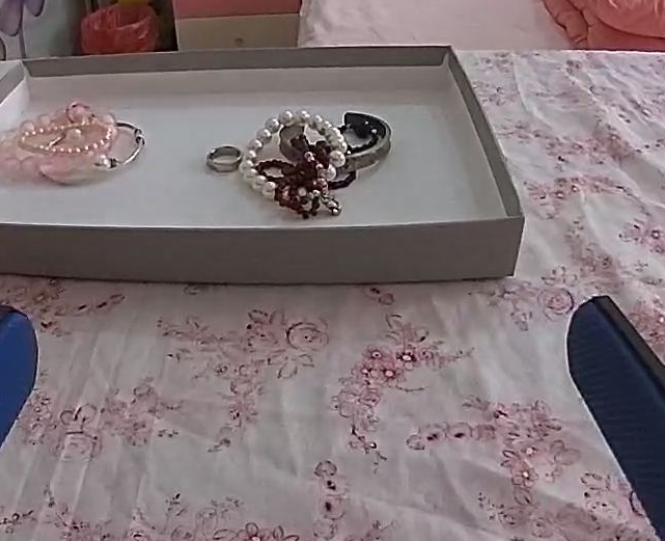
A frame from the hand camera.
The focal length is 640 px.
depth separation the spot at pixel <394, 452> to the spot at pixel <360, 333>: 4.7 centimetres
the spot at pixel <425, 41>/the spot at pixel <434, 236> closer to camera: the spot at pixel <434, 236>
the spot at pixel <420, 304> or the spot at pixel <477, 463> in front: the spot at pixel <477, 463>
measured distance the spot at pixel <394, 452> to the spot at pixel <398, 140>: 21.9 centimetres
depth at the spot at pixel <398, 140>: 39.0 centimetres
direct distance the spot at pixel <420, 304>–the spot at pixel <425, 41>: 114.0 centimetres
